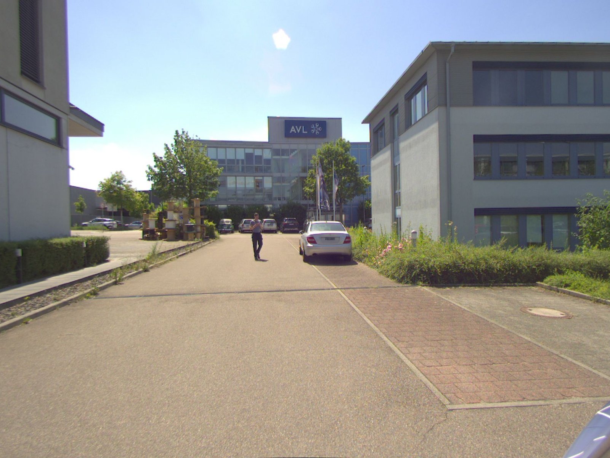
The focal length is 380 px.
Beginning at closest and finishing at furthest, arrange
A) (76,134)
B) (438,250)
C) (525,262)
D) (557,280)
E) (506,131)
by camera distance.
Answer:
(557,280)
(525,262)
(438,250)
(76,134)
(506,131)

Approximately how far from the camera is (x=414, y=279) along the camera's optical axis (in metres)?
8.91

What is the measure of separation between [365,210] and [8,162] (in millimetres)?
41142

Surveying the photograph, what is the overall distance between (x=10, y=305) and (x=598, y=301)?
34.1 feet

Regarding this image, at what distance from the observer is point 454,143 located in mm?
16813

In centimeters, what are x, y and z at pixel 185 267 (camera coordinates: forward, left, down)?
(1257, 398, 122)

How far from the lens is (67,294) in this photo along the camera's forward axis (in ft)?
25.3

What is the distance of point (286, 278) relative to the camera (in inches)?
382

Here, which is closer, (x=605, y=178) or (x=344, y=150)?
(x=605, y=178)

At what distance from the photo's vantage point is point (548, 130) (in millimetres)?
17027

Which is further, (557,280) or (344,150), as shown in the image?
(344,150)

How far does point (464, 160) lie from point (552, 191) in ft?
14.1

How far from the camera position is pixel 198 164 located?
124 ft

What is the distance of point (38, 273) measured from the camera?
353 inches

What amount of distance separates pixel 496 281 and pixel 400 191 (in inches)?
595

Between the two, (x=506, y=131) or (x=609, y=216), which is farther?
(x=506, y=131)

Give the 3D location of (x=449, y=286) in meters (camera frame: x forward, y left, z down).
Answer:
(8.37, -3.20, 1.22)

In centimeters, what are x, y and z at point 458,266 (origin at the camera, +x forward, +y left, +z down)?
(886, -358, 84)

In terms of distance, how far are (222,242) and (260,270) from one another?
47.9 feet

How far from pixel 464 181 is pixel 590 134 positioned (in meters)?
6.25

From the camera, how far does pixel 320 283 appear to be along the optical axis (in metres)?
9.00

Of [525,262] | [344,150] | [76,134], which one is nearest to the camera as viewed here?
[525,262]

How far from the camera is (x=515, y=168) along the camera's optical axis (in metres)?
17.2
